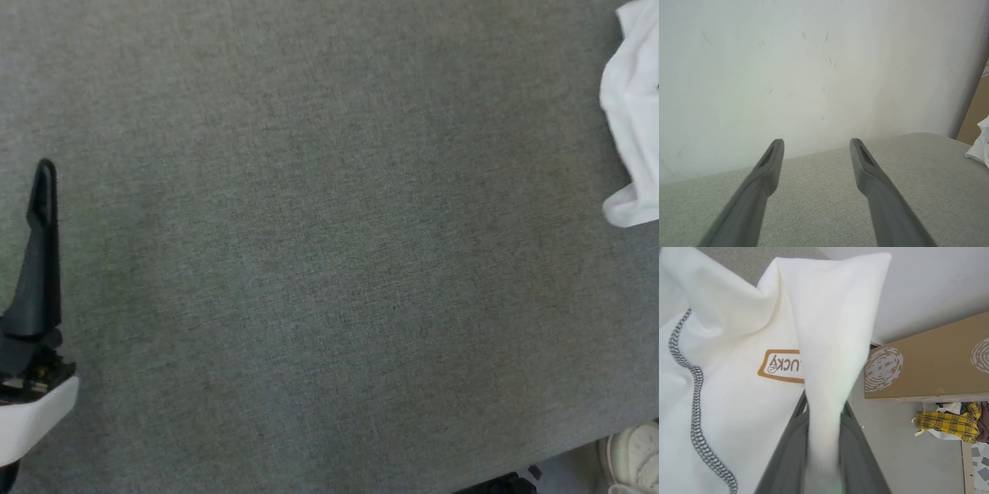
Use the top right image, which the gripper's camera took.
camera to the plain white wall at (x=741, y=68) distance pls About 34.3 cm.
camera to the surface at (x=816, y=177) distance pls About 28.4 cm.
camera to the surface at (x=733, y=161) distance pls About 40.3 cm.
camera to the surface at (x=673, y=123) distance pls About 31.5 cm.
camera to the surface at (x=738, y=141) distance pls About 39.3 cm.
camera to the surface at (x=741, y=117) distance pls About 37.7 cm.
